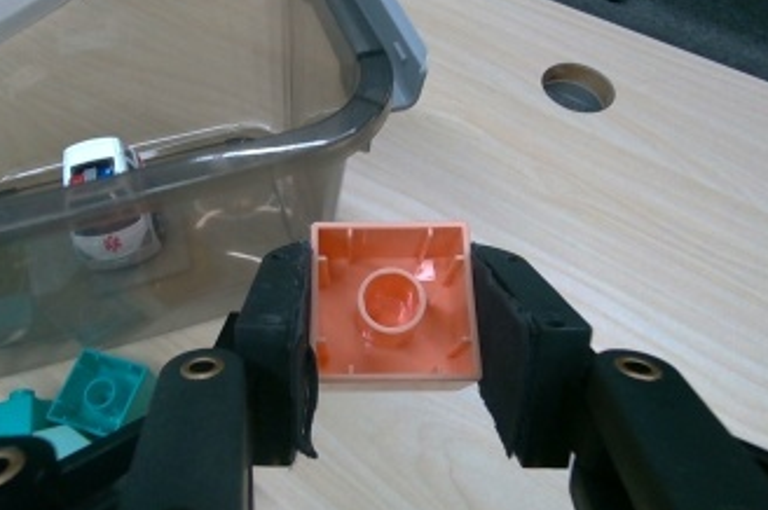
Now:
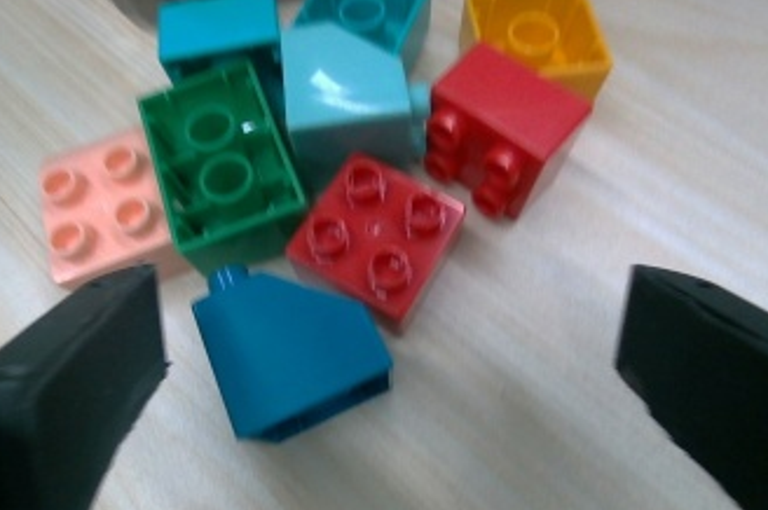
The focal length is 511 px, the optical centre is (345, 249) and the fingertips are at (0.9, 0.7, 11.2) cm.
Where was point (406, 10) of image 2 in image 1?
[127, 394]
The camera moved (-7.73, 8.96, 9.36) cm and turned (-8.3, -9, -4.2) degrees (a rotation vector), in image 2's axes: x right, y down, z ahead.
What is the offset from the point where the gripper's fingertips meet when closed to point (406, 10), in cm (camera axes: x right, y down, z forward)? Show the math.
Match in image 1: (127, 394)
Lens distortion: small
Without the rotation = (127, 394) rotated by (8.3, 9, 4.2) degrees = (215, 299)
Shift in y = 299 - 10 = 289 px
Pixels from centre = 299 - 249 = 50 px
Depth = (focal length · move down - pixels from centre · move ahead) / shift = (511 · 8.96 - 50 · 9.36) / 289 = (4578.56 - 468) / 289 = 4110.56 / 289 = 14.2 cm
Right of the camera = (x - centre x) · depth / focal length = (406 - 345) · 14.2 / 511 = 1.7 cm
Down from the camera = (y - centre y) · depth / focal length = (10 - 249) · 14.2 / 511 = -6.6 cm
From the fingertips = (right, down, depth) - fingertips = (1.7, -6.6, 14.2) - (0.9, 0.7, 11.2) = (0.8, -7.3, 3.0) cm
If I closed now, would that point be between the fingertips? no
